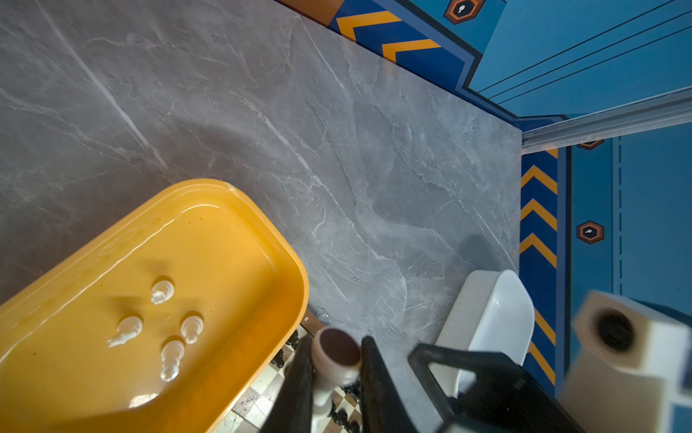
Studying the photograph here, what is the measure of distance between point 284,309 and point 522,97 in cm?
58.5

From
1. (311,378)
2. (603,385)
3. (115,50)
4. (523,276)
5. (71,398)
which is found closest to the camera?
(311,378)

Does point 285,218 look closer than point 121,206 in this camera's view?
No

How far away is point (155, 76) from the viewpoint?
0.242 m

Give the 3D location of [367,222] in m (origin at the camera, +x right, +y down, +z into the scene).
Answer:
(0.046, 0.014, 0.366)

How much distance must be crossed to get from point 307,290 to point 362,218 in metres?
0.149

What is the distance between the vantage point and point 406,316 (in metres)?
0.402

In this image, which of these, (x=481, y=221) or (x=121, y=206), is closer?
(x=121, y=206)

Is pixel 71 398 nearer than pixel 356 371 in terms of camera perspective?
No

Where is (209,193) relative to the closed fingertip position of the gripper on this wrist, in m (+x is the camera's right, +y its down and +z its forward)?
(-0.116, -0.067, 0.127)

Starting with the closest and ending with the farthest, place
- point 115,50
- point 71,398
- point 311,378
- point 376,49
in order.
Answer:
point 311,378 < point 71,398 < point 115,50 < point 376,49

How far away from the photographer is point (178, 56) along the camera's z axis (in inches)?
9.92

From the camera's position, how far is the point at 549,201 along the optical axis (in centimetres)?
60.0

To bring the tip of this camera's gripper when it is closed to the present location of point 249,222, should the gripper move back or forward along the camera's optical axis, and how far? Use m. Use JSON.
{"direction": "forward", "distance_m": 0.166}

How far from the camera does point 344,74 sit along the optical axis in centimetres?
35.1

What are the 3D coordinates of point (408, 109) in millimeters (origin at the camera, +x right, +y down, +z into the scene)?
(122, -164, 413)

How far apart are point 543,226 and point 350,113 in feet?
1.902

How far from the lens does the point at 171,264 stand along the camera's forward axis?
0.792ft

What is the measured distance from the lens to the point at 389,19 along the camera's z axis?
1.114 feet

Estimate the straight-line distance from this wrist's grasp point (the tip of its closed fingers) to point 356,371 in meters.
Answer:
0.021

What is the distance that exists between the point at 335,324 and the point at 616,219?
619mm

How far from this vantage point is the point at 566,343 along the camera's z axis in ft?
1.793

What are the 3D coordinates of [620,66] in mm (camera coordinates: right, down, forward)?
(457, -219, 391)

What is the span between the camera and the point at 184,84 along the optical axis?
10.00 inches

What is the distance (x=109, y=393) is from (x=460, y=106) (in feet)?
2.058

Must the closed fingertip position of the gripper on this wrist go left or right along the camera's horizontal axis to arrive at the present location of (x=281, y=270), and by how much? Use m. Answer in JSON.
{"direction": "left", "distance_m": 0.064}

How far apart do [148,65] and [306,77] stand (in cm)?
17.1
